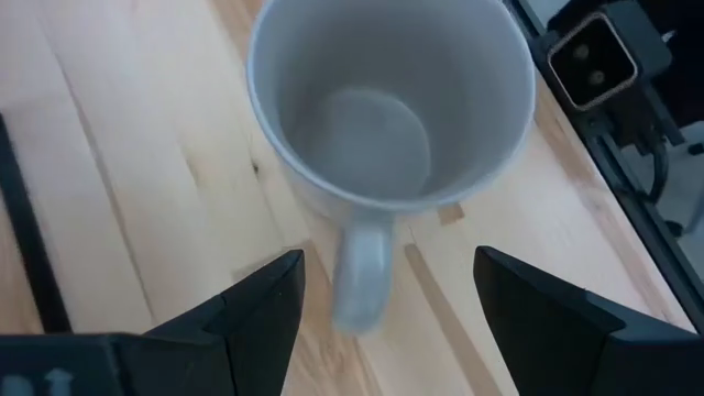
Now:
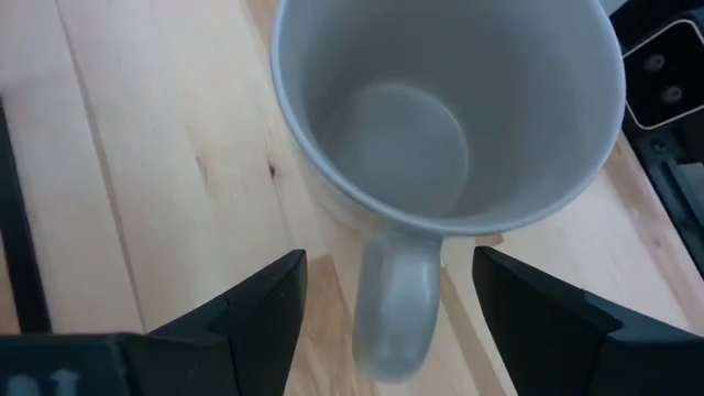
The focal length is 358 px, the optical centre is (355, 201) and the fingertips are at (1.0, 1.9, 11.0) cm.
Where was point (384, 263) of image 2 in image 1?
[355, 242]
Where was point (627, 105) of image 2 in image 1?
[563, 89]
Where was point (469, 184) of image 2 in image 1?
[429, 166]
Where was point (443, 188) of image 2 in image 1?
[407, 172]
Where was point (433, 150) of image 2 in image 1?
[397, 140]
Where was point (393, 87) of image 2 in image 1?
[357, 88]
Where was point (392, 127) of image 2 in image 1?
[358, 122]
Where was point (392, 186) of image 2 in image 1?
[361, 174]
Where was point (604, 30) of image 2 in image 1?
[510, 28]
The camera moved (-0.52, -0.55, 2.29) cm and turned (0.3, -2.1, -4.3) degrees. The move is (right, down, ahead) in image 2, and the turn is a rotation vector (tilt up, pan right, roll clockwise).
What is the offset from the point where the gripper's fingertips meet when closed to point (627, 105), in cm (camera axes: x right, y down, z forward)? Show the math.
Same point in image 1: (563, 89)
Lens distortion: small
With the camera's turn undone = (563, 89) rotated by (-0.3, 2.1, 4.3) degrees = (589, 105)
Shift in x = 589 - 627 = -38 px
Pixels from centre = 589 - 355 = 234 px
Depth = (focal length × move right - pixels from centre × move ahead) / shift = (358 × (-0.52) - 234 × 2.29) / (-38) = (-186.16 - 535.86) / (-38) = -722.02 / (-38) = 19.0 cm
Right of the camera ≈ 14.7 cm
Down from the camera ≈ -5.2 cm
From the fingertips = (right, down, depth) - fingertips = (14.7, -5.2, 19.0) - (1.0, 1.9, 11.0) = (13.7, -7.1, 8.0) cm
Is that point where the fingertips would close? no
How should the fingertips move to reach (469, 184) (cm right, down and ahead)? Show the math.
Same point in image 1: (429, 166)
Lens distortion: small
With the camera's turn undone = (429, 166) rotated by (-0.3, 2.1, 4.3) degrees = (445, 174)
Shift in x = 445 - 469 = -24 px
Pixels from centre = 445 - 355 = 90 px
Depth = (focal length × move right - pixels from centre × move ahead) / shift = (358 × (-0.52) - 90 × 2.29) / (-24) = (-186.16 - 206.1) / (-24) = -392.26 / (-24) = 16.3 cm
Right of the camera = (x - centre x) × depth / focal length = (469 - 355) × 16.3 / 358 = 5.2 cm
Down from the camera = (y - centre y) × depth / focal length = (184 - 201) × 16.3 / 358 = -0.8 cm
From the fingertips = (right, down, depth) - fingertips = (5.2, -0.8, 16.3) - (1.0, 1.9, 11.0) = (4.2, -2.7, 5.3) cm
Is that point where the fingertips would close? no
